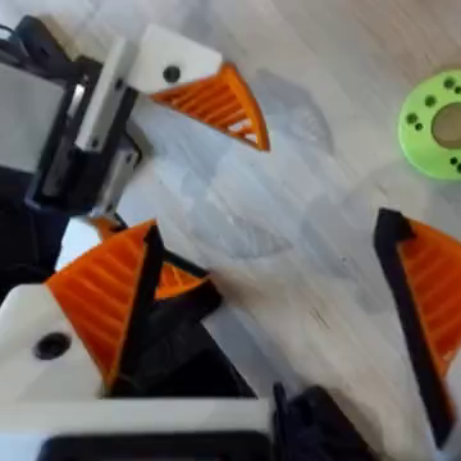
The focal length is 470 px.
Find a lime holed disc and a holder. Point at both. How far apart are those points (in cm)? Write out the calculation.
Lime holed disc: pixel (457, 123), depth ≈ 39.1 cm
Holder: pixel (429, 146), depth ≈ 38.6 cm
Difference in the image plane ≈ 3.2 cm
Depth difference = 39.1 - 38.6 = 0.5 cm
Straight-line distance = sqrt(difference in the image plane^2 + depth difference^2) = sqrt(3.2^2 + 0.5^2) = 3.2 cm
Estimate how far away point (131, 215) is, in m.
0.504
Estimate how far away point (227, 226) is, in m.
0.472
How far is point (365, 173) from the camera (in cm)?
42.4
